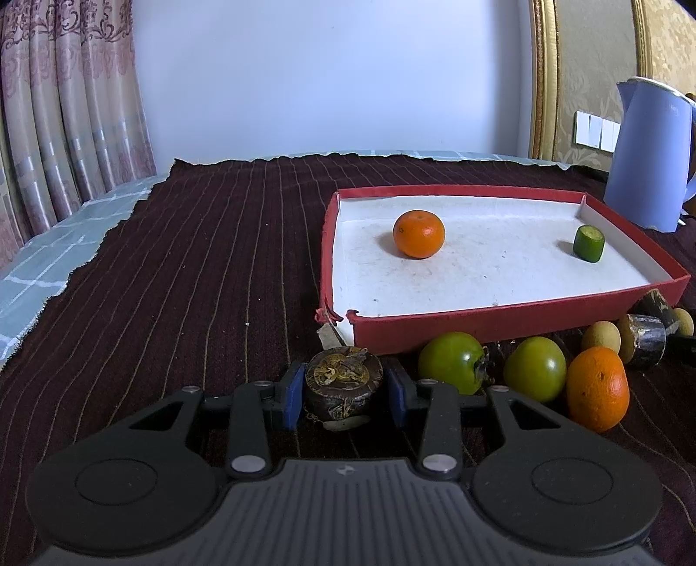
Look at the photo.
Looking at the brown fruit at (343,385) and the red tray at (513,320), the camera sits closer to the brown fruit.
The estimated depth of pixel (282,417) from the camera is 9.9 centimetres.
By my estimate, pixel (466,382) is 13.8 centimetres from the camera.
Of pixel (604,309) and pixel (174,247), the more distant from the viewpoint is pixel (174,247).
